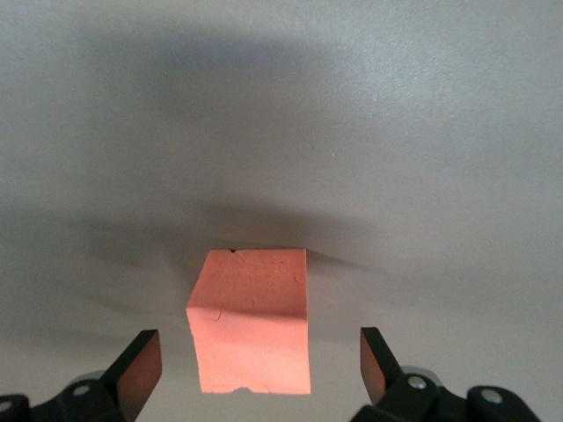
### What's the orange block's width (inches)? Roughly is fine. Digits only.
2

### I want to know how far the orange block is from the camera. Report lengths in inches. Roughly is fine. Digits only.
6

